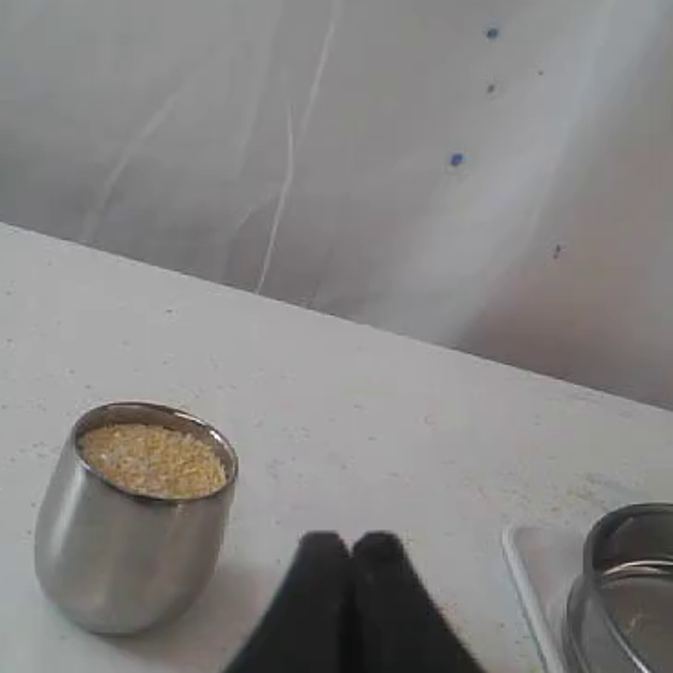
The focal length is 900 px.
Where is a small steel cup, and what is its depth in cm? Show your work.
Position in the image: (125, 562)
Endpoints: (100, 631), (164, 407)
Span in pixels = √((164 - 100)² + (631 - 407)²) = 233 px
Real span ≈ 9.3 cm
Distance = focal length · real span / span in pixels = 900 · 9.3 / 233 = 35.9 cm
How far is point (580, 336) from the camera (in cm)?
84.4
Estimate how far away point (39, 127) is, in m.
0.760
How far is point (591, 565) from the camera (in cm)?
45.2
